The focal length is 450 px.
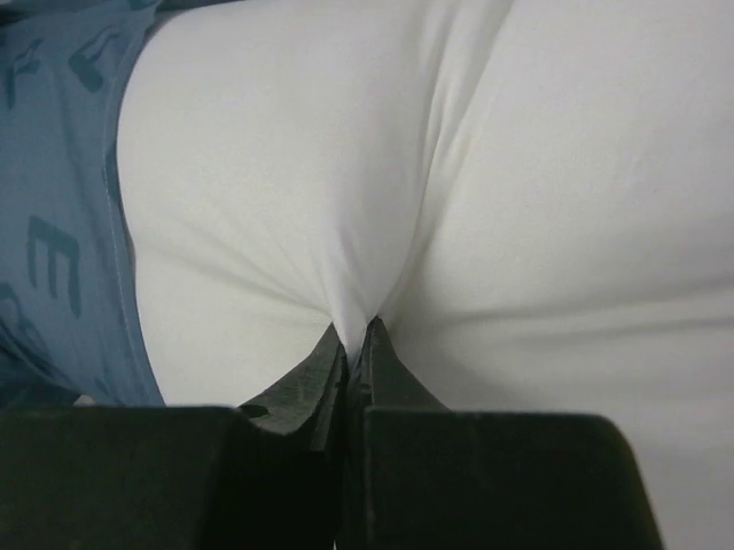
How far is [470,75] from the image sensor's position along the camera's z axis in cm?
13.1

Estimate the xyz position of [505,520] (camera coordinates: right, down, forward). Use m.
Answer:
(0.008, 0.016, 0.029)

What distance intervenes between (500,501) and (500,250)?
0.102 m

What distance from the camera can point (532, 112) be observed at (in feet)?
0.404

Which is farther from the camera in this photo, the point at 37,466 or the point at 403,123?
the point at 403,123

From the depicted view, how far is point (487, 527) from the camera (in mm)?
29

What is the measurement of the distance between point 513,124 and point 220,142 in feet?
0.347

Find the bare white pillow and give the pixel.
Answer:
[379,185]

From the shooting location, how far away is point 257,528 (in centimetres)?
4.2

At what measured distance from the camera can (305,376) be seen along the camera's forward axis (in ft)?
0.310

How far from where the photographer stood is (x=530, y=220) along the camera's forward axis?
12.3 centimetres

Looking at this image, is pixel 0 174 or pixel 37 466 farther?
pixel 0 174

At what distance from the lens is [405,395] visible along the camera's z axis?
3.30 inches

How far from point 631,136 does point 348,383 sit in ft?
0.304

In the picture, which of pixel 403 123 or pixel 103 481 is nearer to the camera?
pixel 103 481

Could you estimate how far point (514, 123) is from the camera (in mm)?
125

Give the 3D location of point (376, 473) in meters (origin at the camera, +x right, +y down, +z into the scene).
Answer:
(0.000, 0.014, 0.031)
